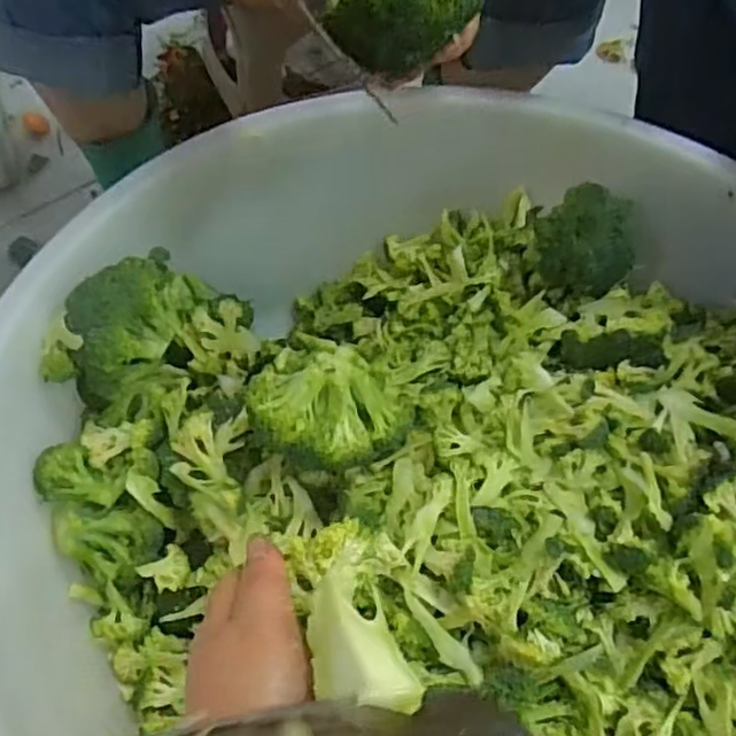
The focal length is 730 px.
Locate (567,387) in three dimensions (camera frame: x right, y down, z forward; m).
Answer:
(0.176, 0.019, 0.661)

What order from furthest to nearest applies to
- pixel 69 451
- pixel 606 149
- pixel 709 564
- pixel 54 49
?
pixel 606 149
pixel 54 49
pixel 69 451
pixel 709 564

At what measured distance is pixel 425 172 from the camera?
33.55 inches

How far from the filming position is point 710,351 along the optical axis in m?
0.69

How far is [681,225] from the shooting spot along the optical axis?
0.81m

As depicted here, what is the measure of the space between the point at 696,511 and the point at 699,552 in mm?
36

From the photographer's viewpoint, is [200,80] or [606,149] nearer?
[606,149]

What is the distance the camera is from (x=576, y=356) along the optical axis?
2.268 feet

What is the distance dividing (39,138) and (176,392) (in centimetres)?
64.2

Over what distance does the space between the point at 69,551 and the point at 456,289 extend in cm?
48.2

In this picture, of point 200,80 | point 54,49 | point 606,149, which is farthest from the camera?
point 200,80

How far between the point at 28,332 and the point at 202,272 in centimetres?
23.5

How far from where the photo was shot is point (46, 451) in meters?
0.63

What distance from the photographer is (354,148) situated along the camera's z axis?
814 millimetres

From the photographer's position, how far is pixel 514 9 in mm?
780

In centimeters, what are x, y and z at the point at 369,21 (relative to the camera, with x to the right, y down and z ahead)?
(0.0, -23.3, 52.6)

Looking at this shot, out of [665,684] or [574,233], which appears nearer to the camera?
[665,684]

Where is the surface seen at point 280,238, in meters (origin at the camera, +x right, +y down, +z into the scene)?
(-0.101, -0.146, 0.857)

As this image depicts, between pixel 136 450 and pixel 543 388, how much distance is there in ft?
1.21

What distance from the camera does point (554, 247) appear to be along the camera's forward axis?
74.5cm

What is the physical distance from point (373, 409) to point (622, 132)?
0.40 m

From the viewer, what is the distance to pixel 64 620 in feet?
2.02

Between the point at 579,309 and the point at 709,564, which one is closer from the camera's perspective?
the point at 709,564
